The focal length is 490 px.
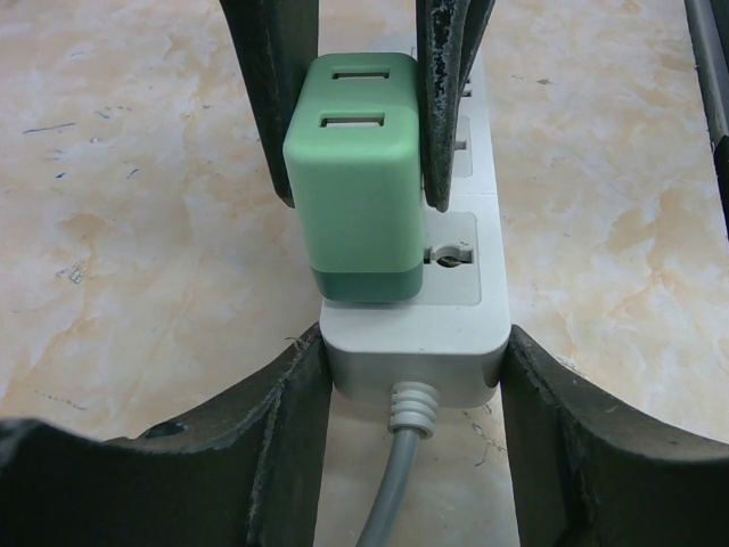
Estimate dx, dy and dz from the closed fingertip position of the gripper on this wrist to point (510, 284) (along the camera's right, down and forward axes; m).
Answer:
(0.043, -0.015, 0.045)

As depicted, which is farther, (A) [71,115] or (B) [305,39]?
(A) [71,115]

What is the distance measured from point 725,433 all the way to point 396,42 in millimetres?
253

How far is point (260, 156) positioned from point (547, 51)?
0.177 m

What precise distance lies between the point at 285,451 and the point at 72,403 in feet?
0.412

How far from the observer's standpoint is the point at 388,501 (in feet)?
0.391

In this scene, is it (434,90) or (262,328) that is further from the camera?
(262,328)

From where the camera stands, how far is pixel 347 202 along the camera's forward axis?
9.6 cm

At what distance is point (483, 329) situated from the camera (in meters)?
0.119

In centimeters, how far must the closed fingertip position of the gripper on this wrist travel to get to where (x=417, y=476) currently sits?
4.7

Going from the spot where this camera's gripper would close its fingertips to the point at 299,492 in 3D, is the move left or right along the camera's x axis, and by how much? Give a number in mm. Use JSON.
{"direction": "left", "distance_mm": 30}

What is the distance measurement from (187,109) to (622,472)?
0.270m

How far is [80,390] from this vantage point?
185 mm

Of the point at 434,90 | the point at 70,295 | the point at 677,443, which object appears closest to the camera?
the point at 677,443

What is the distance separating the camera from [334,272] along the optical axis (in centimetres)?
11.0

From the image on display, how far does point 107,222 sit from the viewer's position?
22.9 centimetres

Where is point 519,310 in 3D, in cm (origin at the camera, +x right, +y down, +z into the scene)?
(6.1, 1.4, 18.7)

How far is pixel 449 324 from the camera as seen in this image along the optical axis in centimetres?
12.1

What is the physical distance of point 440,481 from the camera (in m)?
0.155

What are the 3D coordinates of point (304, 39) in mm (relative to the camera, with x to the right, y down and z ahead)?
(-13, -54, 115)

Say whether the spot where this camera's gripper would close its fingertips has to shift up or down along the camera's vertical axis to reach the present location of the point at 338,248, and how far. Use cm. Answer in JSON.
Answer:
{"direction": "up", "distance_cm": 2.4}

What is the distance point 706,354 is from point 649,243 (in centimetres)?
5.3

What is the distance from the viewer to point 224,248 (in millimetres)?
215

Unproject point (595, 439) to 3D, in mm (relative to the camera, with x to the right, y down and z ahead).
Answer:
(33, 24, 68)

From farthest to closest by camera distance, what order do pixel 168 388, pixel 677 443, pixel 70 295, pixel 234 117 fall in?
pixel 234 117 → pixel 70 295 → pixel 168 388 → pixel 677 443

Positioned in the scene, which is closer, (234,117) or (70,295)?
(70,295)

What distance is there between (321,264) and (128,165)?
7.13 inches
